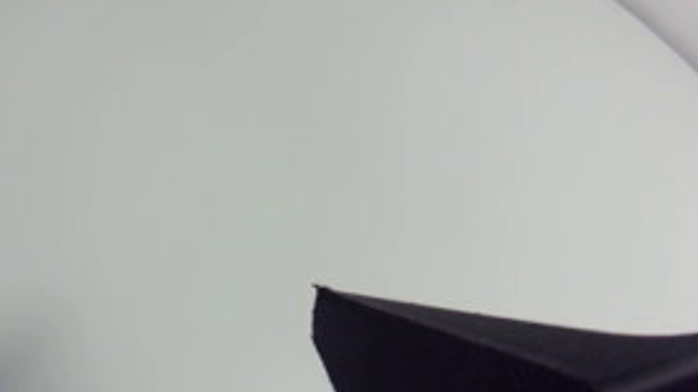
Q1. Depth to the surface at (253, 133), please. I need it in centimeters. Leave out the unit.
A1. 30.9

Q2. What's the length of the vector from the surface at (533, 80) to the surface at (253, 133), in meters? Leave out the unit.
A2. 0.254

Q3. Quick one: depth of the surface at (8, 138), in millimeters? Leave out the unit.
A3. 249

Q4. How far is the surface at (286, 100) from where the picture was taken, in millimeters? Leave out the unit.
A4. 333

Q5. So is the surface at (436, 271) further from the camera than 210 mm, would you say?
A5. Yes

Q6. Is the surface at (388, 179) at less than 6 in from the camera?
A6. No

